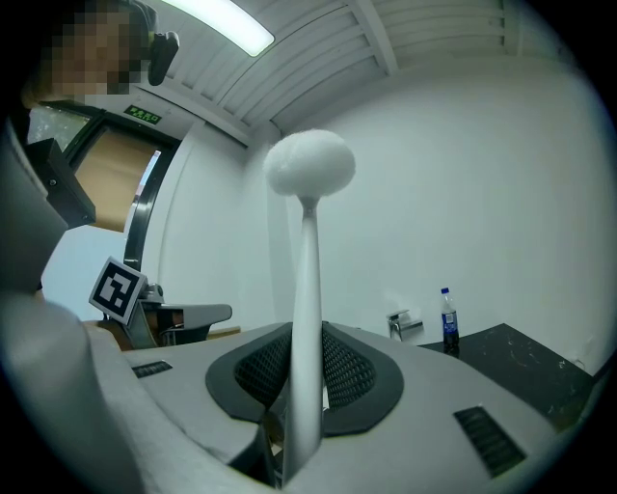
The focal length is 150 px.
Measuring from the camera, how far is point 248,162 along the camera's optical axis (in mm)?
1399

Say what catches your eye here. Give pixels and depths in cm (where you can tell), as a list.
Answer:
- blue-capped bottle (448,321)
- faucet (401,327): 56.7 cm
- handle (307,318): 10.0 cm

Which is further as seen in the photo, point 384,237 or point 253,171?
point 253,171

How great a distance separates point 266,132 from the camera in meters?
1.338

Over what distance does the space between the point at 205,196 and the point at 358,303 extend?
1.408 meters

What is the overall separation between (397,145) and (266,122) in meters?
1.558

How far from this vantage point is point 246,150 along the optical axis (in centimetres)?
152.3

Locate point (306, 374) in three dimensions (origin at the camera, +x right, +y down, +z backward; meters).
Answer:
(-0.001, 0.082, -0.076)

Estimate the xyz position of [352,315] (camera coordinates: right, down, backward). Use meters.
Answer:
(0.261, 0.402, -0.784)

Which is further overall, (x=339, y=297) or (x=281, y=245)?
(x=281, y=245)

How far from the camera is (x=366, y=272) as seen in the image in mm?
786

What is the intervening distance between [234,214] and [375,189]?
1.162 m

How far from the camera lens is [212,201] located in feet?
3.614

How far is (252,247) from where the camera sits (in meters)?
1.043

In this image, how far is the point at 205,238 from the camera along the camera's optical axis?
99.2 centimetres

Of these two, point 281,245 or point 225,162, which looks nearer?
point 281,245

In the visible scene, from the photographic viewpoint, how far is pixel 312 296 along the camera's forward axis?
11.1 cm

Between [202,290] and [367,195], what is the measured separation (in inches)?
50.27
